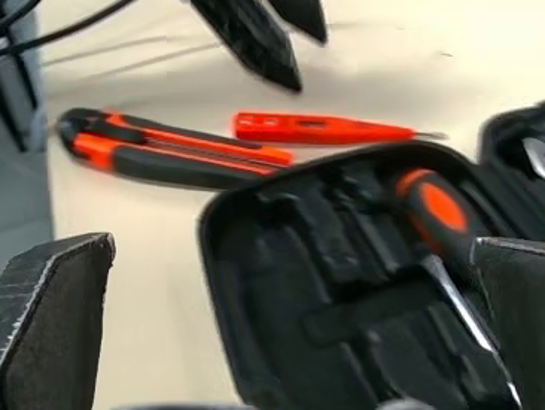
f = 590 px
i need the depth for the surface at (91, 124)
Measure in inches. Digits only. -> 12.9
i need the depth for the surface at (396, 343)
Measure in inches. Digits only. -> 8.9
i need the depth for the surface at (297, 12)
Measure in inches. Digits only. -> 14.9
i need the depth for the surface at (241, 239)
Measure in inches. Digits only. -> 10.9
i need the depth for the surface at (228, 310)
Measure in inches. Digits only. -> 9.2
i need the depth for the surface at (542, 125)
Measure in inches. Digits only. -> 12.3
